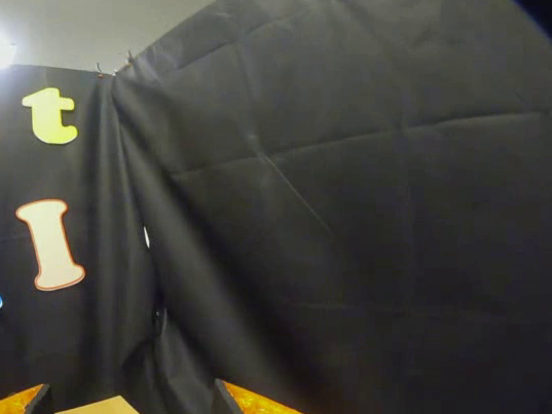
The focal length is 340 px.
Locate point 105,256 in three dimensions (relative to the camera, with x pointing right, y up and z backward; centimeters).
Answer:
(-55.8, -18.3, -95.6)

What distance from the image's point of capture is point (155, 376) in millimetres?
956

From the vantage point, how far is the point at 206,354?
0.915 meters

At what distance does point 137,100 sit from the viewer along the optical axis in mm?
1072

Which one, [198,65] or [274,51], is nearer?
[274,51]

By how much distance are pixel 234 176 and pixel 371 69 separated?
450 mm

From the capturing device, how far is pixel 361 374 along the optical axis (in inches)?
24.10

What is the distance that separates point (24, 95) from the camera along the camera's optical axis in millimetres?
843

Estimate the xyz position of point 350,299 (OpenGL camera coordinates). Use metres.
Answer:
(0.165, -0.200, -0.645)

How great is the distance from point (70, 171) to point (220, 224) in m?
0.577

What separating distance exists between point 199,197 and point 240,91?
347 millimetres

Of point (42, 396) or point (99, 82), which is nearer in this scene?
point (42, 396)

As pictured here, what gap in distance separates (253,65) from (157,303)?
917 millimetres

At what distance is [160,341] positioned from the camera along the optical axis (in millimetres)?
994

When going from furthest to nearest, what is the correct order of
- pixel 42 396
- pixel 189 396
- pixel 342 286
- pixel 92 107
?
1. pixel 92 107
2. pixel 189 396
3. pixel 342 286
4. pixel 42 396

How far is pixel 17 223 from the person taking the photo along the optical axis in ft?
2.328

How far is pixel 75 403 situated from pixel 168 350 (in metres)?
0.387

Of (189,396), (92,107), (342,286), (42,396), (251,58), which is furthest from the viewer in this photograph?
(92,107)

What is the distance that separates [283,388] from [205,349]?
11.91 inches

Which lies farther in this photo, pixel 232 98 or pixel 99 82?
pixel 99 82

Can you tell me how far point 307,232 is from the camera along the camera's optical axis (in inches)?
27.79

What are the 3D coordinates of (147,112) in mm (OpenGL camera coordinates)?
(-412, 384, -1035)

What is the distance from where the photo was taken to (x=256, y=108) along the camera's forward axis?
0.772m
